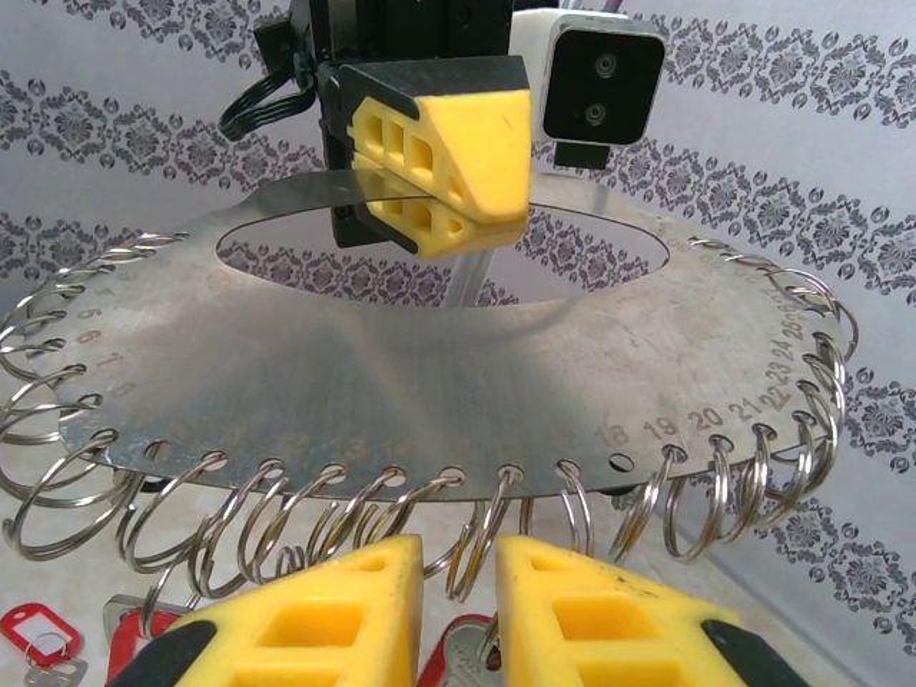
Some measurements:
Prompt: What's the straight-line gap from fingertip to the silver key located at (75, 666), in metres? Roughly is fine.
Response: 0.33 metres.

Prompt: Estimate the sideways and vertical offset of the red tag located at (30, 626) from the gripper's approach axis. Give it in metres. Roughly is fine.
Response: Left by 0.24 metres and down by 0.20 metres.

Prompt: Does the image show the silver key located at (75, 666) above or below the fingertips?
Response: Below.

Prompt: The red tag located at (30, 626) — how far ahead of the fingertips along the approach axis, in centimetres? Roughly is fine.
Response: 15 centimetres.

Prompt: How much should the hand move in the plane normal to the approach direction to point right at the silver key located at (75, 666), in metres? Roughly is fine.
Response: Left by 0.21 metres and down by 0.21 metres.

